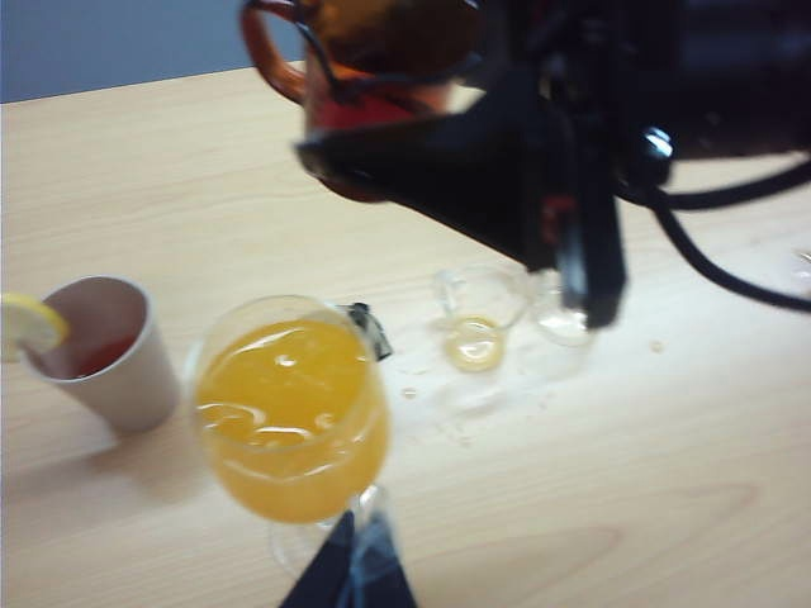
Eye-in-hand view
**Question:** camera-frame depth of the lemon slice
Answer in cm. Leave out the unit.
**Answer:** 32.8

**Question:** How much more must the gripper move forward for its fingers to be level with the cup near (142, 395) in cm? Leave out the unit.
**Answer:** 22.6

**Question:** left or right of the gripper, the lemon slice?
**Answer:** left

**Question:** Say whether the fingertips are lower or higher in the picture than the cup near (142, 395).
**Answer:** lower

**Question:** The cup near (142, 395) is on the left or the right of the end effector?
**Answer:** left

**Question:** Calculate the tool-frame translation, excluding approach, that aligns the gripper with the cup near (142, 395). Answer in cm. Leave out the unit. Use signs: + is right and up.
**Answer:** [-16.6, -14.8]

